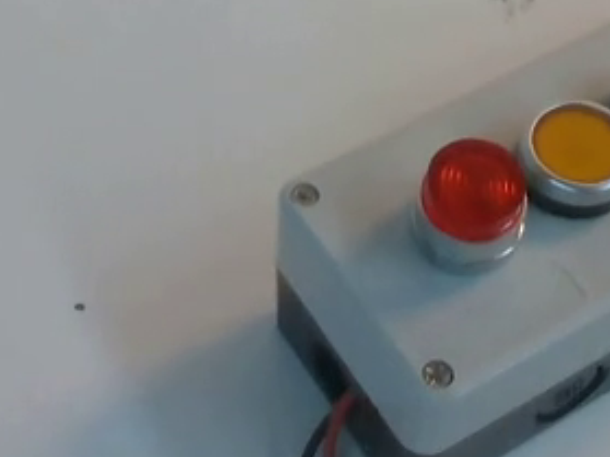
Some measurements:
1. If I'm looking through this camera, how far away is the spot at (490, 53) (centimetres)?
45.0 centimetres
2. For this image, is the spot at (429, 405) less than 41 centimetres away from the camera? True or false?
true
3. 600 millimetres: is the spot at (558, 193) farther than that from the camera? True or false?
false
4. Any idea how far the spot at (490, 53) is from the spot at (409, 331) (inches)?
6.4 inches
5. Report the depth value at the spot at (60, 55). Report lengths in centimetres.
44.6 centimetres
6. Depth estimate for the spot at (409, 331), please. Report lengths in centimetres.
31.7 centimetres
